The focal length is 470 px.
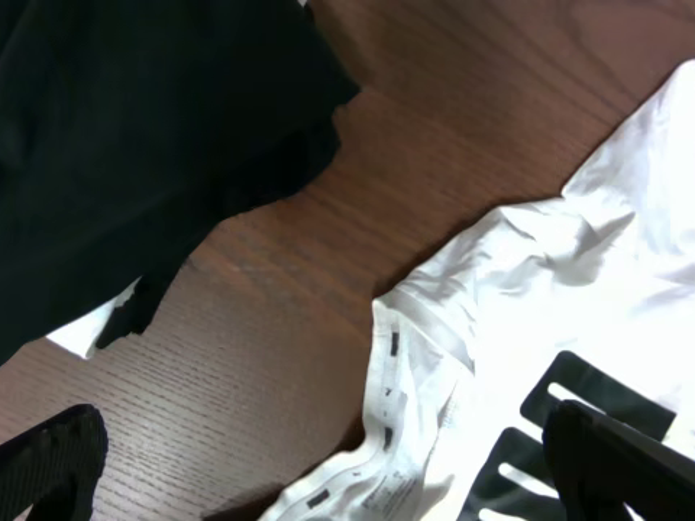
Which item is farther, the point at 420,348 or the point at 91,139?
the point at 420,348

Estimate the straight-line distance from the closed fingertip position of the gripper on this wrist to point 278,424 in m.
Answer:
0.189

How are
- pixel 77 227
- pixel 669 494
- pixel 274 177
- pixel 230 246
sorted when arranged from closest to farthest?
pixel 669 494, pixel 77 227, pixel 274 177, pixel 230 246

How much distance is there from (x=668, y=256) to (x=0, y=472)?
0.357 metres

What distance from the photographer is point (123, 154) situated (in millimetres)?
177

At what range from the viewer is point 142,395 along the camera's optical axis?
258mm

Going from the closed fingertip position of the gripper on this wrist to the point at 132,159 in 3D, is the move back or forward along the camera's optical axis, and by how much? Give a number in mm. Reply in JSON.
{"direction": "forward", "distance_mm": 83}

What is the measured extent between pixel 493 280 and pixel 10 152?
25.3cm

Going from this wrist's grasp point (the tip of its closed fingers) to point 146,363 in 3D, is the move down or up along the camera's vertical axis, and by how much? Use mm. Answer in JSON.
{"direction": "down", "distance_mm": 24}

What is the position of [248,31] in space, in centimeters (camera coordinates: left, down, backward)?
(4.1, -9.4, -19.0)

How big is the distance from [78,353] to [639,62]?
0.383m

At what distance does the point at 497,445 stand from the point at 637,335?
0.378 ft

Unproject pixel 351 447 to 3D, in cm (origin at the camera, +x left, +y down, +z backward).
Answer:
(-0.2, 11.1, -27.7)

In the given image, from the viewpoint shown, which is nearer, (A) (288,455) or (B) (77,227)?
(B) (77,227)

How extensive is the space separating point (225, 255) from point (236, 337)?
0.048m

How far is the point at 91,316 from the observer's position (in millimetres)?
222

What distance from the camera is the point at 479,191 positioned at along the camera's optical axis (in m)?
0.293

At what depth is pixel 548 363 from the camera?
0.296 meters

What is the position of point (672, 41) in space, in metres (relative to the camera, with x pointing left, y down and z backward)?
(-0.215, -0.145, -0.318)

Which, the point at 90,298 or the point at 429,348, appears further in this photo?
the point at 429,348

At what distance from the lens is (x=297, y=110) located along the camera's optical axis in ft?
0.635

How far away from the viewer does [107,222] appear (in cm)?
17.7

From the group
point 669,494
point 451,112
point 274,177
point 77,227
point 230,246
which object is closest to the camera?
point 669,494

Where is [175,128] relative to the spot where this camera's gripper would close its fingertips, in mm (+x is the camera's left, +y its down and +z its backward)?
(63, -87, -89)

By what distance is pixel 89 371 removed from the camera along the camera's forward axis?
0.833ft

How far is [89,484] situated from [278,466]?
0.649 feet

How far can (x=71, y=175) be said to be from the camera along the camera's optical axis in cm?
17.4
